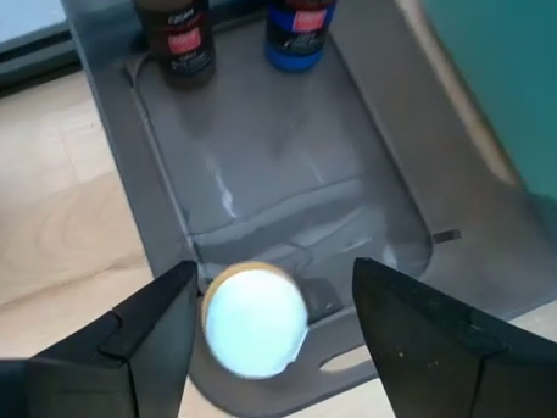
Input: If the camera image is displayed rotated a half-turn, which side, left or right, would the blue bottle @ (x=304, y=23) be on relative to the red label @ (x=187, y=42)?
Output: left
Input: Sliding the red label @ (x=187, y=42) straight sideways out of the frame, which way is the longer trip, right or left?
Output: right
